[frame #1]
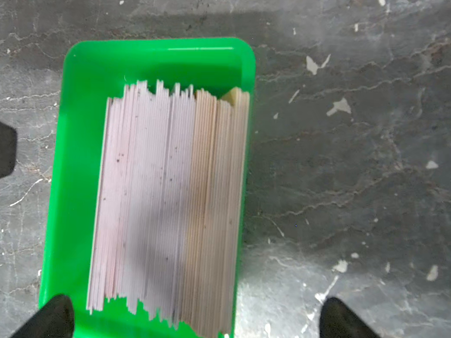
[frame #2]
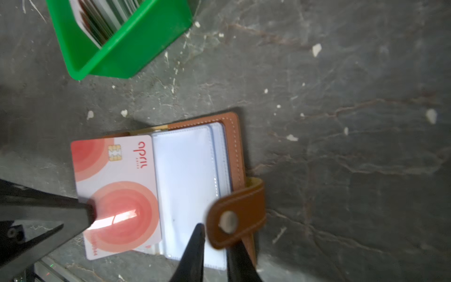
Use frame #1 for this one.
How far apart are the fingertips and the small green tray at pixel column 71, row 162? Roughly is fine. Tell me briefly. approx 9 cm
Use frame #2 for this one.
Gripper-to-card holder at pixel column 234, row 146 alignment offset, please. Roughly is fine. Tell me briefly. Move the gripper 1 cm right and 4 cm up.
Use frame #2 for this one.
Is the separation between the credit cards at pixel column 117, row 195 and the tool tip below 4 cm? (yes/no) No.
